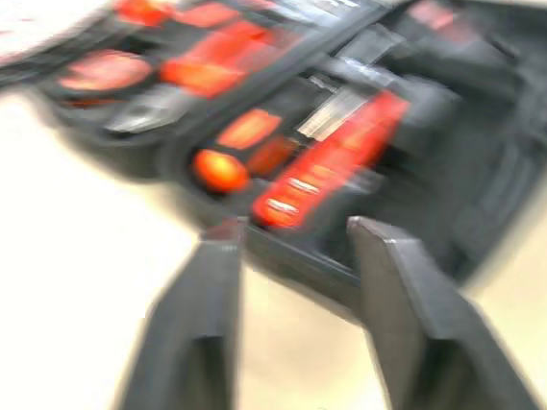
For this image, is the camera closer to point (83, 49) or not, when compared with point (315, 47)?
A: Yes
B: No
B: No
If I'm looking through this camera, how far away is point (311, 323)?
A: 28.3 cm
B: 60.9 cm
C: 13.1 cm
C: 13.1 cm
Which is the more faraway one, point (269, 198) or point (173, 112)?
A: point (269, 198)
B: point (173, 112)
B: point (173, 112)
Is point (310, 46) less than 40 cm away from where the picture was taken?
A: Yes
B: No
A: Yes
Point (507, 233) is how far from the camera?
A: 23.2 cm
B: 14.1 cm
B: 14.1 cm
Tell me the distance between point (315, 47) and point (507, 233).
A: 30.2 cm
B: 14.3 cm
C: 6.8 cm
B: 14.3 cm
If you stretched a string from point (311, 323) straight to point (173, 112), how long would it be?
A: 23.6 cm
B: 12.6 cm
B: 12.6 cm
